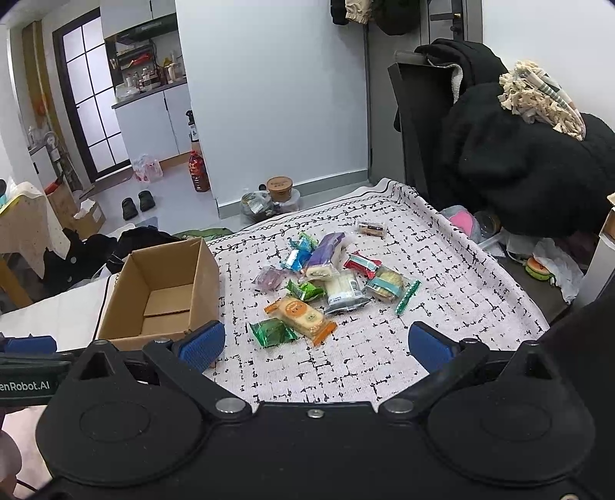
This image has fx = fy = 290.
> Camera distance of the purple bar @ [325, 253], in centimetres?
44 cm
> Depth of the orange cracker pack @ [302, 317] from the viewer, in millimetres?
389 mm
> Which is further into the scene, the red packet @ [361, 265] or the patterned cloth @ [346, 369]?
The red packet
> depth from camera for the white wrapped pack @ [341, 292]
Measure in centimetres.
41 cm
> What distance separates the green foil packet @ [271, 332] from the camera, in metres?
0.37 m
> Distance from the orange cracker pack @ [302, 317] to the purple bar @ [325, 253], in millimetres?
108 mm
